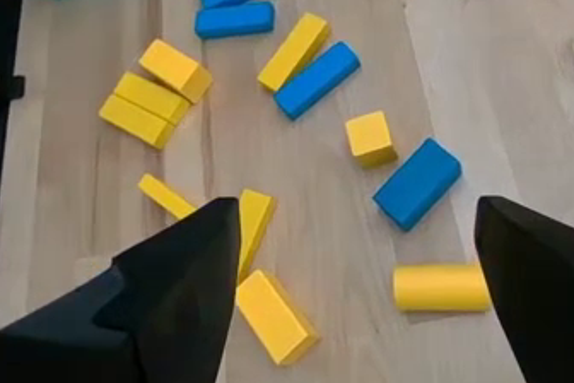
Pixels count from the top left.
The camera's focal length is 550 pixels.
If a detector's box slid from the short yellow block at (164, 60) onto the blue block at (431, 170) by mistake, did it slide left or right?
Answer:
right
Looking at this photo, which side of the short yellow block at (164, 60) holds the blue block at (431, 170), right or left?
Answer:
right
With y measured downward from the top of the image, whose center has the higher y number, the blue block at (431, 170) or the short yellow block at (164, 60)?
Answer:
the blue block
